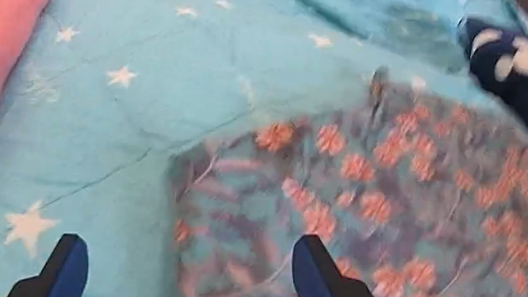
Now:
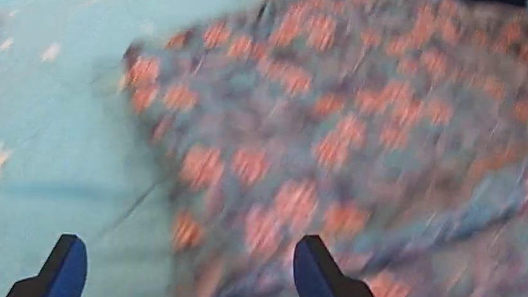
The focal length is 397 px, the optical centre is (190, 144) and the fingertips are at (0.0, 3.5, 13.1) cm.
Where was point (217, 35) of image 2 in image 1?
[330, 138]
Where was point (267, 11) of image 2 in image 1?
[378, 114]
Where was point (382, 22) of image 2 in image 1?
[477, 159]
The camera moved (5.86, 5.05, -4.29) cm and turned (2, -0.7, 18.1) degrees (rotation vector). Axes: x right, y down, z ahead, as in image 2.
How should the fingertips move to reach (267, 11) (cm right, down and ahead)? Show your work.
Match in image 1: (378, 114)
Lens distortion: too large to triangulate
Depth by eye ≈ 28.5 cm
Right of the camera ≈ 5.8 cm
Down from the camera ≈ -10.1 cm
Offset = (right, down, depth) - fingertips = (5.8, -10.1, 28.5) - (0.0, 3.5, 13.1) = (5.8, -13.6, 15.4) cm
Between the fingers? no
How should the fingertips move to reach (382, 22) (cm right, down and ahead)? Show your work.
Match in image 1: (477, 159)
Lens distortion: too large to triangulate
Depth by eye ≈ 28.6 cm
Right of the camera ≈ 15.7 cm
Down from the camera ≈ -10.0 cm
Offset = (right, down, depth) - fingertips = (15.7, -10.0, 28.6) - (0.0, 3.5, 13.1) = (15.7, -13.5, 15.5) cm
Between the fingers? no
